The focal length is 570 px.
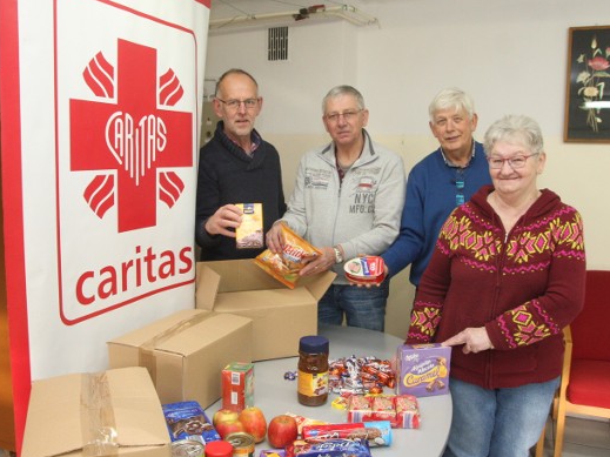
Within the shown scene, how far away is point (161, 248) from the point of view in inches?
70.9

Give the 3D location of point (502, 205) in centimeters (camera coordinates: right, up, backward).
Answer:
(58, 7, -168)

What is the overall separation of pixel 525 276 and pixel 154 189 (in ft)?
3.67

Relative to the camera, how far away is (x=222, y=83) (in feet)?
7.16

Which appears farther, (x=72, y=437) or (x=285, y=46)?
(x=285, y=46)

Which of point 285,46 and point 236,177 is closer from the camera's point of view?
point 236,177

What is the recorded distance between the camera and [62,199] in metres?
1.43

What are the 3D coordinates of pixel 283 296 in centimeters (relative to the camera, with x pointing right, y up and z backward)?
(-7, -23, -194)

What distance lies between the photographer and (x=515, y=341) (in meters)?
1.57

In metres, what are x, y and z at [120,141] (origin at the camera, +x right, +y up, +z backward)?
(-0.51, 0.24, -1.59)

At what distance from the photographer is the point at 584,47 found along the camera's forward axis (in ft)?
9.99

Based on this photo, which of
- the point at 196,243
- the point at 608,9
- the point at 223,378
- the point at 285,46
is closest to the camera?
the point at 223,378

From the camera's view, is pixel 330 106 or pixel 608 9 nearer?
pixel 330 106

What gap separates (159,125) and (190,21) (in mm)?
388

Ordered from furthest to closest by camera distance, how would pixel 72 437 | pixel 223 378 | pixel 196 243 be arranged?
pixel 196 243
pixel 223 378
pixel 72 437

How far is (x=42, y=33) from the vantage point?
1.34 metres

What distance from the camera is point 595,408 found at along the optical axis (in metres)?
2.69

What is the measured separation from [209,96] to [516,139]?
8.94ft

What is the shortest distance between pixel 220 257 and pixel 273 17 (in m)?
1.98

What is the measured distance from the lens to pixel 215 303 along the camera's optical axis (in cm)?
191

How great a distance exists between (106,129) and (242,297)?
2.36 feet

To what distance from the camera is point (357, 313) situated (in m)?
2.33

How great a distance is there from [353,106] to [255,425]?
132 cm
